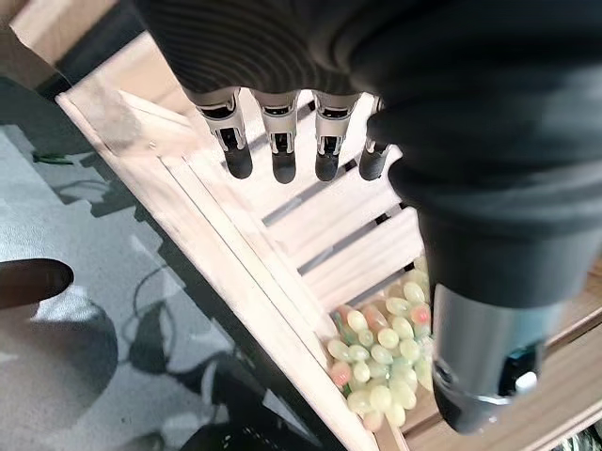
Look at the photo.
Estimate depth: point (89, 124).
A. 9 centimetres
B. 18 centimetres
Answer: B. 18 centimetres
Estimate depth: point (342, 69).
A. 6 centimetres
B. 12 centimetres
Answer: A. 6 centimetres
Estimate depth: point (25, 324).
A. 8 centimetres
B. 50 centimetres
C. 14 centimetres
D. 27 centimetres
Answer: B. 50 centimetres
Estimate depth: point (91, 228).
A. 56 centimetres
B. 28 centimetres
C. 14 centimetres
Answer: A. 56 centimetres
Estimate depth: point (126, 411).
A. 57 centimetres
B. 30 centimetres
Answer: A. 57 centimetres
